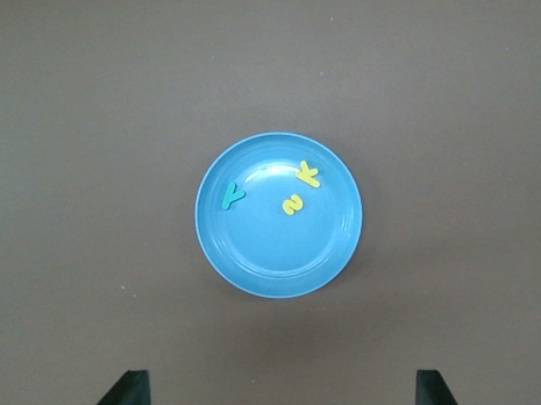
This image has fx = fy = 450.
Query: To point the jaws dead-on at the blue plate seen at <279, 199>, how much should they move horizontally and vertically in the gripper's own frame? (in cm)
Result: Left: 3.1 cm, up: 4.1 cm
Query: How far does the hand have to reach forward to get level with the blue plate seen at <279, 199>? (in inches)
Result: 15.5 in
